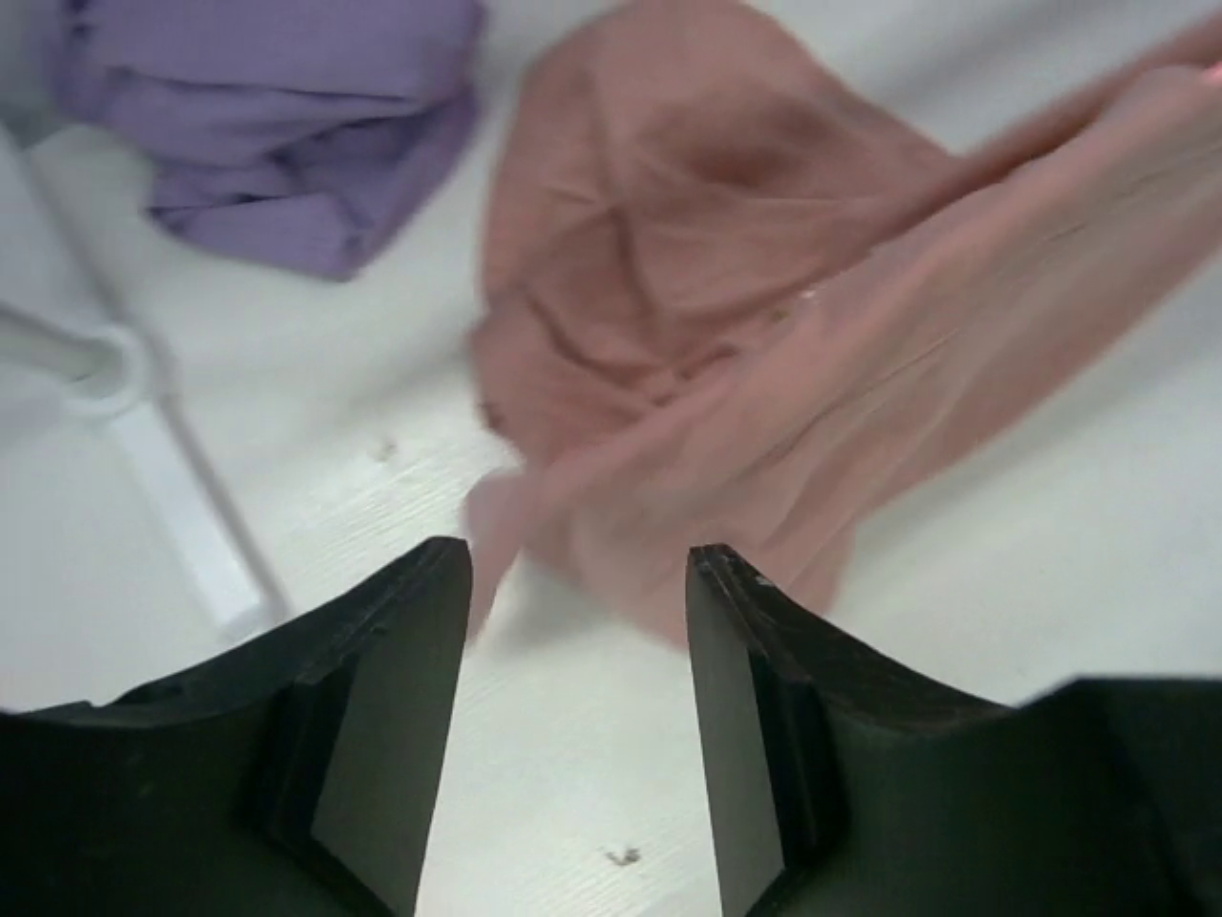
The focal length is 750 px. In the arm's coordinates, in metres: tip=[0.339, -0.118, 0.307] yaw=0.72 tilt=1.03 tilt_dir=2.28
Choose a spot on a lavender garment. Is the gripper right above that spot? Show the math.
Lavender garment: pixel (298, 123)
Going straight down, the gripper lands at: (592, 570)
Gap right in the picture: about -0.163 m
Gap up in the picture: about 0.244 m
Picture right, in the arm's axes = (cos(yaw), sin(yaw)) = (cos(0.72), sin(0.72)) = (0.752, 0.659)
Picture up, in the arm's axes = (-sin(yaw), cos(yaw)) = (-0.659, 0.752)
Move = gap right * picture right + gap up * picture up = -0.163 * (0.752, 0.659) + 0.244 * (-0.659, 0.752) = (-0.283, 0.076) m
New position = tip + move = (0.339, -0.118) + (-0.283, 0.076) = (0.056, -0.042) m
Length of the move = sqrt((-0.283)^2 + 0.076^2) = 0.293 m
Lined up (within 0.02 m)? 0.293 >= 0.02, so no
